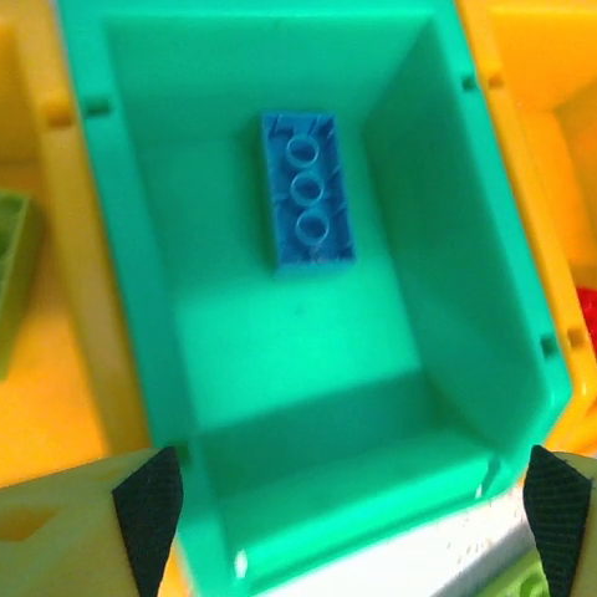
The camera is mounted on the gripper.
compared to the green plastic bin at (136,249), the blue studded brick at (305,189) is more to the right in this shot.
the green plastic bin at (136,249) is the destination; in depth from the camera, the blue studded brick at (305,189) goes closer
best vertical move in the frame to get away from the green plastic bin at (136,249): down
Gripper direction (vertical, image) to get away from the blue studded brick at (305,189): down.
